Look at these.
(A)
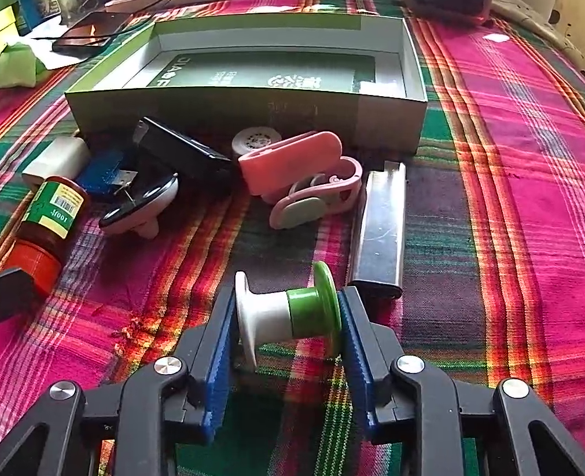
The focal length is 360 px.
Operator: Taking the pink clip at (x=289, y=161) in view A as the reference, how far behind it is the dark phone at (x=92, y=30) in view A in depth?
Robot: 8.0 in
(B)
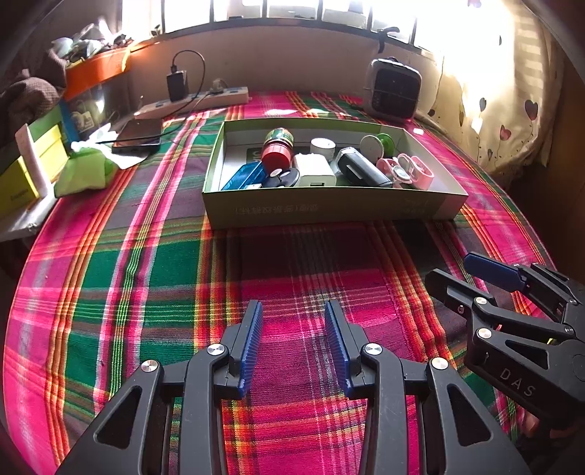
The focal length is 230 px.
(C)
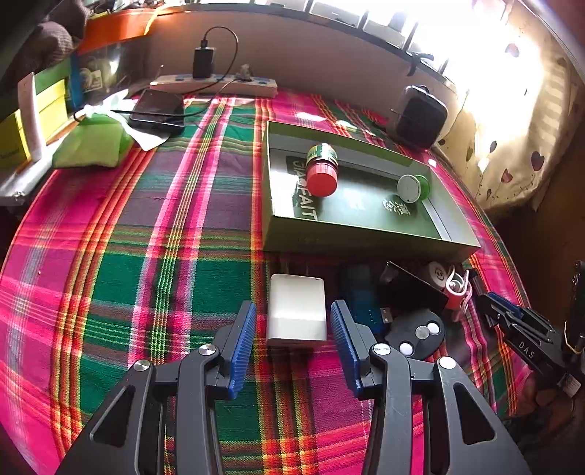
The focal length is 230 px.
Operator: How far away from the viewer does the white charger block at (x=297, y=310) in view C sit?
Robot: 4.7 in
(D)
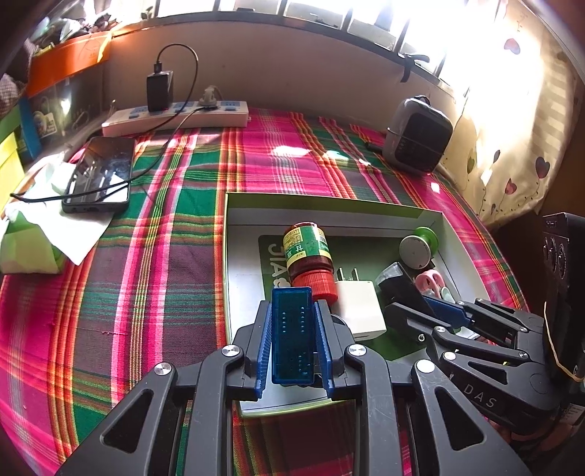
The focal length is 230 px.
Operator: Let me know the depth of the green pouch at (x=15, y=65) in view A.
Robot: 11.1 in
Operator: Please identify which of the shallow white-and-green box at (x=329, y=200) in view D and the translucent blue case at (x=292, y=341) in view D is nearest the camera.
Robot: the translucent blue case
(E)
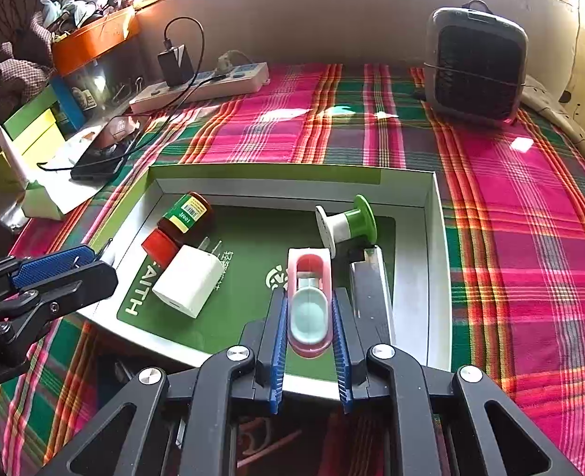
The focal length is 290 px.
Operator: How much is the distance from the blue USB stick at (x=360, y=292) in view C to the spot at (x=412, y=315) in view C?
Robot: 1.8 in
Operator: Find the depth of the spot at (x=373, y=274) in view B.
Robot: 5.9 in
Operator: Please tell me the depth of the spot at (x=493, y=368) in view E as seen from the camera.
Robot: 4.8 in
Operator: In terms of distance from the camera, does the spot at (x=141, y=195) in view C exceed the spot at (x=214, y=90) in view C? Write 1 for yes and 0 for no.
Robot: 0
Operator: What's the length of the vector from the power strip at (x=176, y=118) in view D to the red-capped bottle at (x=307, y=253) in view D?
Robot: 11.9 in
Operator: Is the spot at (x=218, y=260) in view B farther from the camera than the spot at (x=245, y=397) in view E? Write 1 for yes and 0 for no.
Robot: 1
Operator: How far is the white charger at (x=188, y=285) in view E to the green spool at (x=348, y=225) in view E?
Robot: 4.1 in
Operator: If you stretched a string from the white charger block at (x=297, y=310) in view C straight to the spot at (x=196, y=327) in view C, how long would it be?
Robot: 2.4 in
